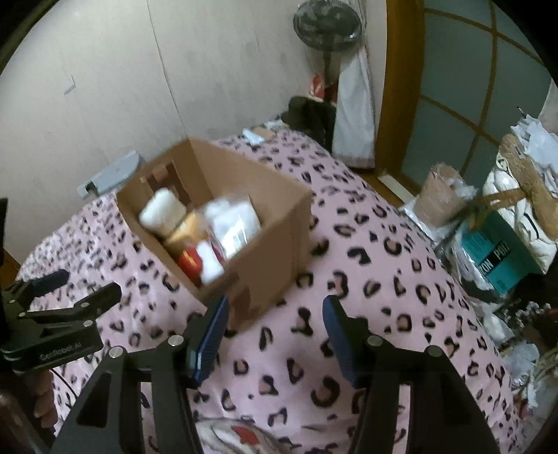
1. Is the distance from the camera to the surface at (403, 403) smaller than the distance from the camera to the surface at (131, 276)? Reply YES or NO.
YES
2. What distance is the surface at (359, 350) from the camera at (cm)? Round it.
7cm
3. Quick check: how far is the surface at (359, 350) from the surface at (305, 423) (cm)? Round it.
22cm
